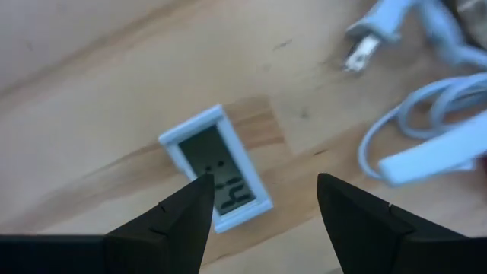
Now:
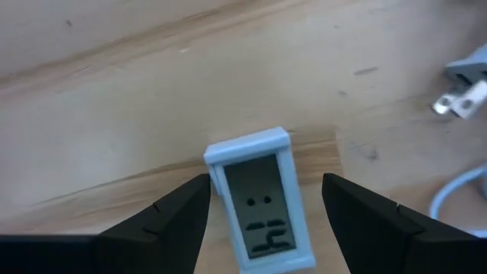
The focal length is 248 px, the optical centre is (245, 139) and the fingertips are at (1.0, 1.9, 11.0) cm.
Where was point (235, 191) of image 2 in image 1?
[193, 162]
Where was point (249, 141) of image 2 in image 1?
[192, 119]
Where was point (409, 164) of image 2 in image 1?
[336, 115]
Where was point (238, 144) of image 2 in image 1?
[184, 123]
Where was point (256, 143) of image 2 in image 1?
[198, 119]
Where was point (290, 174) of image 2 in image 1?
[233, 139]
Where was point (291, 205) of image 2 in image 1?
[240, 164]
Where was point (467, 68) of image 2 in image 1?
[357, 29]
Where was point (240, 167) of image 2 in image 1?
[191, 142]
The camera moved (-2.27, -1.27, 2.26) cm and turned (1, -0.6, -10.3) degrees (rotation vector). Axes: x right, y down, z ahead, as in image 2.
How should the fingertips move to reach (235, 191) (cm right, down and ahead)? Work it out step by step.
Same point in image 1: (193, 162)
Lens distortion: small
With the camera's turn undone = (193, 162) rotated by (-1, 0.6, 10.3) degrees = (192, 157)
Shift in x = 192 - 235 = -43 px
Pixels from centre = 192 - 245 = -53 px
Depth = (focal length * move right - pixels from centre * move ahead) / shift = (248 * (-2.27) - (-53) * 2.26) / (-43) = (-562.96 - (-119.78)) / (-43) = -443.18 / (-43) = 10.3 cm
Right of the camera = (x - centre x) * depth / focal length = (235 - 245) * 10.3 / 248 = -0.4 cm
Down from the camera = (y - centre y) * depth / focal length = (191 - 139) * 10.3 / 248 = 2.2 cm
From the fingertips = (right, down, depth) - fingertips = (-0.4, 2.2, 10.3) - (1.0, 1.9, 11.0) = (-1.4, 0.3, -0.7) cm
Between the fingers? yes
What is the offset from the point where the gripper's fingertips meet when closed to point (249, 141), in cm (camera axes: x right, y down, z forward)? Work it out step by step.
Same point in image 1: (192, 119)
Lens distortion: small
With the camera's turn undone = (192, 119) rotated by (-1, 0.6, 10.3) degrees = (199, 114)
Shift in x = 199 - 249 = -50 px
Pixels from centre = 199 - 245 = -46 px
Depth = (focal length * move right - pixels from centre * move ahead) / shift = (248 * (-2.27) - (-46) * 2.26) / (-50) = (-562.96 - (-103.96)) / (-50) = -459 / (-50) = 9.2 cm
Right of the camera = (x - centre x) * depth / focal length = (249 - 245) * 9.2 / 248 = 0.1 cm
Down from the camera = (y - centre y) * depth / focal length = (141 - 139) * 9.2 / 248 = 0.1 cm
From the fingertips = (right, down, depth) - fingertips = (0.1, 0.1, 9.2) - (1.0, 1.9, 11.0) = (-0.9, -1.8, -1.8) cm
Between the fingers? no
